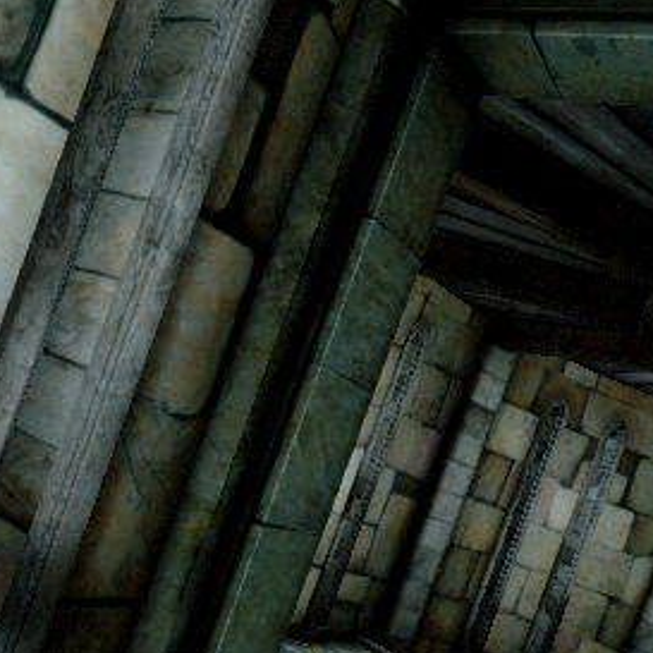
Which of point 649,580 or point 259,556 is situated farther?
point 649,580

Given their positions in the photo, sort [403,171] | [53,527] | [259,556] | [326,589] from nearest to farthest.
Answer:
[53,527] < [259,556] < [403,171] < [326,589]

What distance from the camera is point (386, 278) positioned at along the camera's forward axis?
2.85 metres

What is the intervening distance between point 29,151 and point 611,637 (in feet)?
31.8

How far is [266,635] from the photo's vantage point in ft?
8.89

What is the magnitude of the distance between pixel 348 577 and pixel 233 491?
6270 mm

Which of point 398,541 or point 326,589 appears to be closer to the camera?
point 326,589

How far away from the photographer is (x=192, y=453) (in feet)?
7.99

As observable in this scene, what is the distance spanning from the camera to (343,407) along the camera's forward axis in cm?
280

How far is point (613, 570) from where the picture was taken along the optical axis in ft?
30.9

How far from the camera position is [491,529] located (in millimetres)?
9321

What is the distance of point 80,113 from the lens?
1.96 m

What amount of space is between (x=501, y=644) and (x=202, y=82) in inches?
350

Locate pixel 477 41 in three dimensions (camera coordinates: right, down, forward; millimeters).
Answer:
(525, -931, 2785)

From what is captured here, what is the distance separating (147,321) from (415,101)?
49.2 inches

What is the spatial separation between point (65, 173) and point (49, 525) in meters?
0.89

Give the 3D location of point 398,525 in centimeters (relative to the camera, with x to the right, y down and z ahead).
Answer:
(84, 234, 868)

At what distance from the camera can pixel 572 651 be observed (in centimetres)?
928

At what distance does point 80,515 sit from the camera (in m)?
2.10

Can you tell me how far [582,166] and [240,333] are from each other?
2.88 meters

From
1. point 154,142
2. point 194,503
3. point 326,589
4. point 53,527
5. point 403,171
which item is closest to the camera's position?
point 53,527

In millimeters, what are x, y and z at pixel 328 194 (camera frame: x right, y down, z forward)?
(20, -392, 2564)

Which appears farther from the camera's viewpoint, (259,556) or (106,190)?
(259,556)
